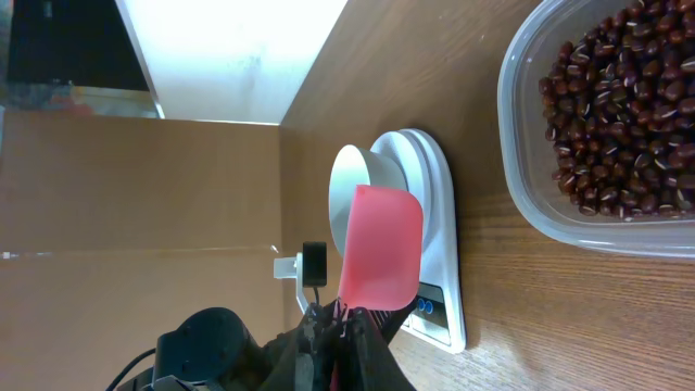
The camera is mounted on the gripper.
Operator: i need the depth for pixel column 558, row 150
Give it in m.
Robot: In this image, the depth of pixel column 558, row 150 is roughly 0.178 metres.
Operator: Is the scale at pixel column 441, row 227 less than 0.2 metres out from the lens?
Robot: no
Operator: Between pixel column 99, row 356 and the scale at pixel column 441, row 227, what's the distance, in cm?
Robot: A straight line from pixel column 99, row 356 to the scale at pixel column 441, row 227 would be 105.2 centimetres long.
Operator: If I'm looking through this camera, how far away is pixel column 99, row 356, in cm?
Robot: Pixel column 99, row 356 lies at roughly 93.9 centimetres from the camera.
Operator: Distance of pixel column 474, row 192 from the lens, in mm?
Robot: The z-distance from the camera to pixel column 474, row 192 is 314 millimetres.
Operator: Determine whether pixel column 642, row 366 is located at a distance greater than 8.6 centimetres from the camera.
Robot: yes
